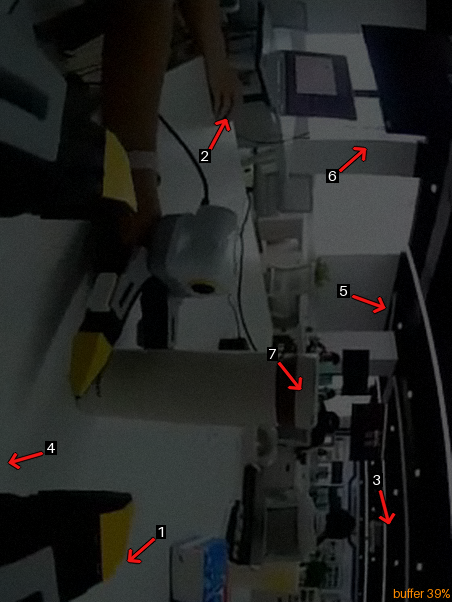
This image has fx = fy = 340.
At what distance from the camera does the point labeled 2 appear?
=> 0.751 meters.
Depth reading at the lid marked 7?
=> 0.237 meters.
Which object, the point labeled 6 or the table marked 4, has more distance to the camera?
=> The point labeled 6.
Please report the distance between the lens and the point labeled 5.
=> 6.167 meters.
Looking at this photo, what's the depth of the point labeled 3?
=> 4.455 meters.
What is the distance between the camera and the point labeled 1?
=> 0.319 meters.
